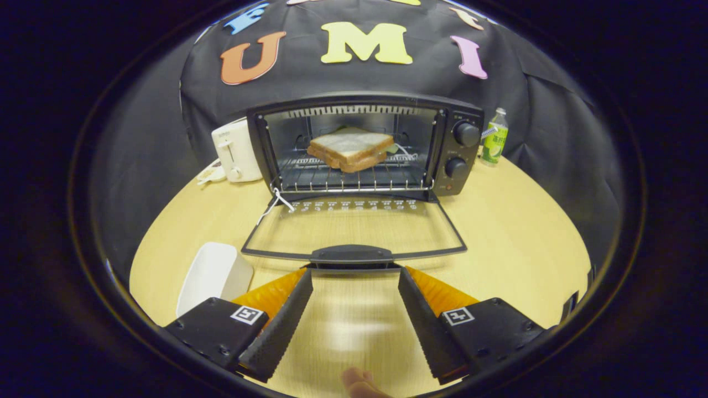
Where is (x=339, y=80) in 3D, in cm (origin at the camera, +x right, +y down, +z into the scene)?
(-6.6, -48.0, 46.6)

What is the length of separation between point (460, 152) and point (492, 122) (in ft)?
0.92

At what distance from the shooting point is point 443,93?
0.49 metres

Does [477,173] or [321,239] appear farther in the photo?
[477,173]

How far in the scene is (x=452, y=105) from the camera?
17.4 centimetres

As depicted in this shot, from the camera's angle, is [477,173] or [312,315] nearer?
[312,315]

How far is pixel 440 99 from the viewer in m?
0.18

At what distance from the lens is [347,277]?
178mm

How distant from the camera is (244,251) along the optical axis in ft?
0.55

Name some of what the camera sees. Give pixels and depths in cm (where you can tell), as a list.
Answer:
- door handle [351, 255]
- toaster oven [440, 147]: 21.9 cm
- white toaster [237, 150]: 28.8 cm
- green bottle [494, 138]: 32.9 cm
- round wooden table [514, 232]
- white dish [213, 275]

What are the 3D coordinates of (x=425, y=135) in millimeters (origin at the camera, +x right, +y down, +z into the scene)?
(100, -115, 236)

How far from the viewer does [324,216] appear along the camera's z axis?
0.27m

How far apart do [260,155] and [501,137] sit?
53.8 cm

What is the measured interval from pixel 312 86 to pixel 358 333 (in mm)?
710

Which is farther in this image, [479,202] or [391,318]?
[479,202]

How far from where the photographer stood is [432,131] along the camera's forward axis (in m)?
0.21

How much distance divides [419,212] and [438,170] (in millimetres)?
83

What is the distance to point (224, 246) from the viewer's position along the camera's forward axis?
0.15 m
